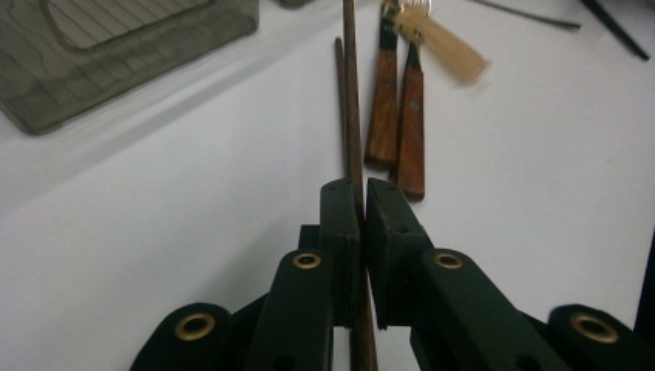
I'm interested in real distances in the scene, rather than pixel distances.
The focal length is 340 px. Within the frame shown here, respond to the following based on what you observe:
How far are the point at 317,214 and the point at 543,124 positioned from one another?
0.169m

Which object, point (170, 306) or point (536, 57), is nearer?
point (170, 306)

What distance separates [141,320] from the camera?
0.125 metres

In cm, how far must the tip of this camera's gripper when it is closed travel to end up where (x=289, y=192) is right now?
5.9

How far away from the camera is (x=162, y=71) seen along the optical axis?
0.629ft

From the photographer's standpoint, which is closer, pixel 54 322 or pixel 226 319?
pixel 226 319

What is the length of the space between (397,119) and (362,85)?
0.118ft

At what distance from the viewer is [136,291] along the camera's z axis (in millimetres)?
131

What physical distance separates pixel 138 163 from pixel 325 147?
0.094 meters

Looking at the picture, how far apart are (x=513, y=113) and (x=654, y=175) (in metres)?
0.092

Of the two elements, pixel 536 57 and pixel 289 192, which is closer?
pixel 289 192

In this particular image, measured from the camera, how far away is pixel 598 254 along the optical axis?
17.2 centimetres

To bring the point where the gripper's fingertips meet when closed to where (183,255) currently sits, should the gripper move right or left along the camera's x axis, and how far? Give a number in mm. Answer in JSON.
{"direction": "left", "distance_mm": 71}

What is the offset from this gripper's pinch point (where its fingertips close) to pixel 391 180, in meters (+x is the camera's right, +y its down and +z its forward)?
(0.024, -0.010, 0.061)

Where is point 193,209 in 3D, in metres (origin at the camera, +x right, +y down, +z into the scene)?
(-0.061, 0.011, 0.153)

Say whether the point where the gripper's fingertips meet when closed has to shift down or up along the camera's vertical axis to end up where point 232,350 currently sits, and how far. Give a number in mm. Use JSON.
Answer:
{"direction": "down", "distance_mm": 20}

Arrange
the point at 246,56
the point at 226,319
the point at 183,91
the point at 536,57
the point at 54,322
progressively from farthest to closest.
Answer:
1. the point at 536,57
2. the point at 246,56
3. the point at 183,91
4. the point at 54,322
5. the point at 226,319

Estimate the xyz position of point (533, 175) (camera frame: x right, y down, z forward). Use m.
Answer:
(0.121, -0.006, 0.195)

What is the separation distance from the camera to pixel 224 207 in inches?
6.14

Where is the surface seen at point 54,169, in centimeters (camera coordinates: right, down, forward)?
(-12.6, -0.8, 15.4)

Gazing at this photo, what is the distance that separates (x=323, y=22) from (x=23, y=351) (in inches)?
9.64

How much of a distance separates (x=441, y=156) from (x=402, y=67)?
0.077 metres

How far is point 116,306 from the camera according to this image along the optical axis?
127 millimetres

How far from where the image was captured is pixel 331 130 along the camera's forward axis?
191 millimetres

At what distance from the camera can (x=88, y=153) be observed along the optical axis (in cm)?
16.1

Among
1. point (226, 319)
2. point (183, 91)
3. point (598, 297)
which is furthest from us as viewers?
point (183, 91)

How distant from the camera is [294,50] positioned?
22.6cm
